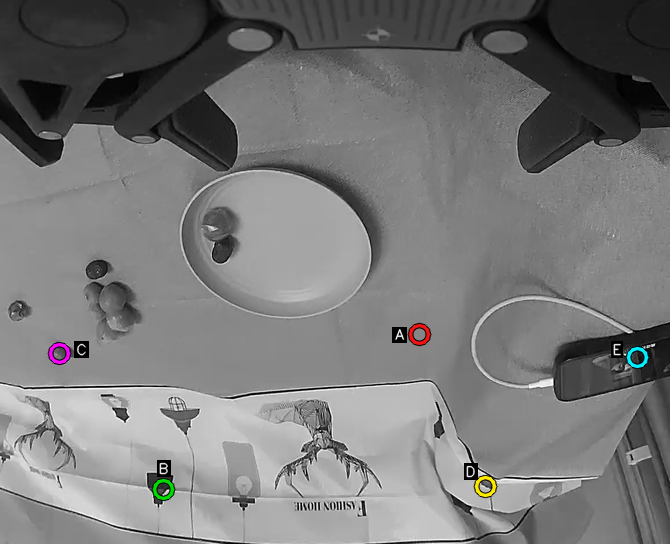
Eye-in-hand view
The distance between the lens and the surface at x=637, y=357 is two hundred eighty-six millimetres.
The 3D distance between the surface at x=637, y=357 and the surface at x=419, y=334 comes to two hundred ninety millimetres.
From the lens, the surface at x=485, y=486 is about five hundred thirty-three millimetres away.
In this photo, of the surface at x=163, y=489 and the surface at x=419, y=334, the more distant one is the surface at x=163, y=489.
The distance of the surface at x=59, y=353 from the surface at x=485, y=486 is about six hundred eighty-seven millimetres.
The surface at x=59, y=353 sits five hundred ninety-seven millimetres from the camera.
